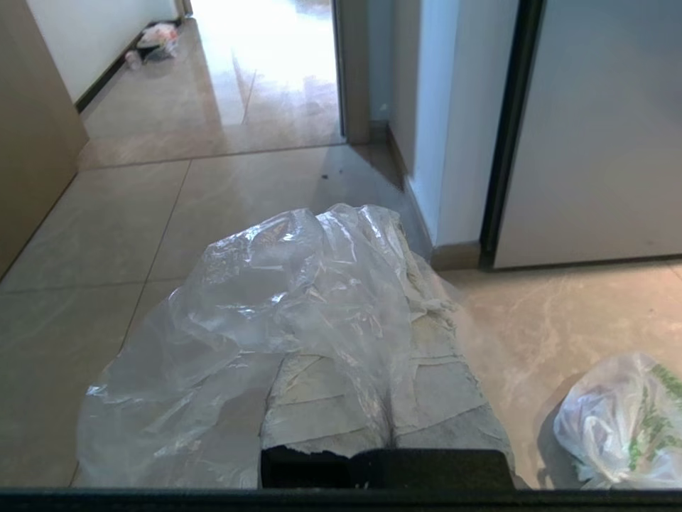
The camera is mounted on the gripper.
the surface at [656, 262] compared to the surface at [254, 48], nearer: the surface at [656, 262]
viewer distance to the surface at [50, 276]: 1.153 metres
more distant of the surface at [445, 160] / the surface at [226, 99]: the surface at [226, 99]
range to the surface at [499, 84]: 0.822 metres
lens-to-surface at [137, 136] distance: 1.742 metres
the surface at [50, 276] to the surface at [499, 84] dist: 1.139 metres
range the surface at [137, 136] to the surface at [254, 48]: 1.031 metres
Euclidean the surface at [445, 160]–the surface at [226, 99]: 1.340 metres
